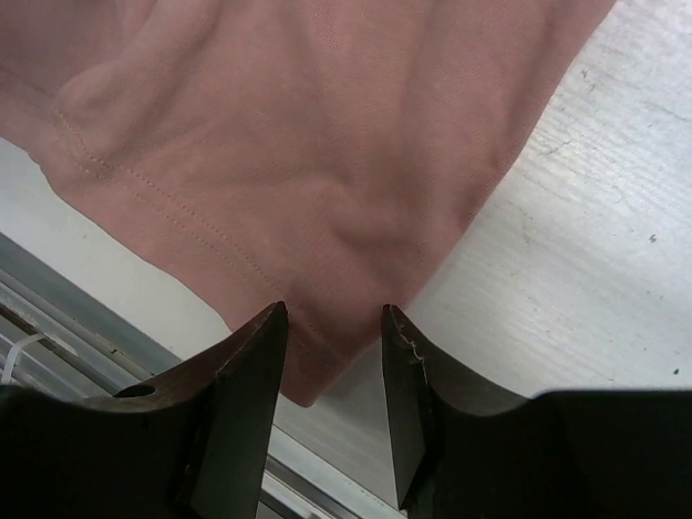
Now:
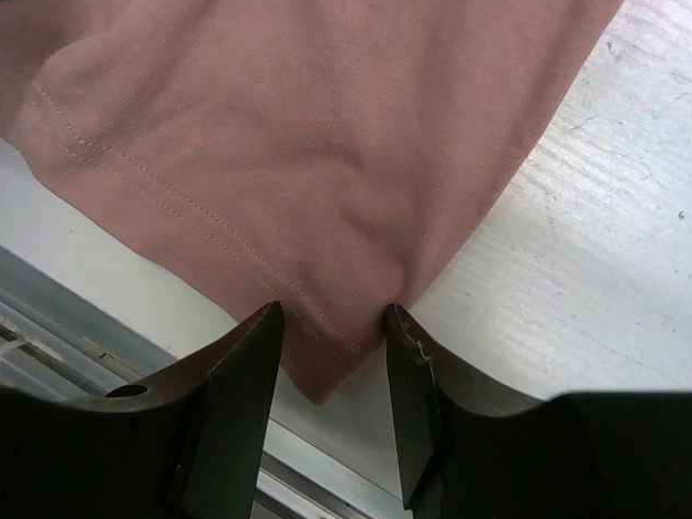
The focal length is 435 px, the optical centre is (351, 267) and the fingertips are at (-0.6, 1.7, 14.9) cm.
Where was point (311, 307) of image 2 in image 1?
[300, 314]
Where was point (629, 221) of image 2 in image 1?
[601, 243]
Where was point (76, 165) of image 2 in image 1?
[90, 180]
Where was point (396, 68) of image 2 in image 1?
[381, 92]
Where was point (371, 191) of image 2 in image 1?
[358, 206]
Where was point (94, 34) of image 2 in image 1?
[105, 63]
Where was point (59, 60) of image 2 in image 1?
[74, 86]
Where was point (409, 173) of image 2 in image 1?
[392, 190]
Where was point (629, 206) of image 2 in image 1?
[602, 228]
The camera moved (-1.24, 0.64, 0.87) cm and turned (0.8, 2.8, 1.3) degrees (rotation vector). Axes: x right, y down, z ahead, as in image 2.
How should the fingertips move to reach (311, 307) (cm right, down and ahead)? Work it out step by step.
Same point in image 1: (300, 314)
Lens distortion: small
Without the rotation = (300, 314) rotated by (-0.8, -2.8, -1.3) degrees = (279, 322)
Parallax in x = 279 - 311 = -32 px
Pixels from centre = 279 - 351 = -72 px
Depth = (focal length × move right - pixels from centre × move ahead) / parallax = (435 × (-1.24) - (-72) × 0.87) / (-32) = (-539.4 - (-62.64)) / (-32) = -476.76 / (-32) = 14.9 cm
Right of the camera = (x - centre x) × depth / focal length = (311 - 351) × 14.9 / 435 = -1.4 cm
Down from the camera = (y - centre y) × depth / focal length = (307 - 267) × 14.9 / 435 = 1.4 cm
Offset = (right, down, depth) - fingertips = (-1.4, 1.4, 14.9) - (-0.6, 1.7, 14.9) = (-0.8, -0.3, 0.0) cm
Between the fingers? yes
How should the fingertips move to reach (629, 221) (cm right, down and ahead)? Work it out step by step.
Same point in image 1: (601, 243)
Lens distortion: small
Without the rotation = (601, 243) rotated by (-0.8, -2.8, -1.3) degrees = (573, 244)
Parallax in x = 573 - 629 = -56 px
Pixels from centre = 573 - 351 = 222 px
Depth = (focal length × move right - pixels from centre × move ahead) / parallax = (435 × (-1.24) - 222 × 0.87) / (-56) = (-539.4 - 193.14) / (-56) = -732.54 / (-56) = 13.1 cm
Right of the camera = (x - centre x) × depth / focal length = (629 - 351) × 13.1 / 435 = 8.4 cm
Down from the camera = (y - centre y) × depth / focal length = (221 - 267) × 13.1 / 435 = -1.4 cm
Offset = (right, down, depth) - fingertips = (8.4, -1.4, 13.1) - (-0.6, 1.7, 14.9) = (9.0, -3.1, -1.8) cm
Between the fingers? no
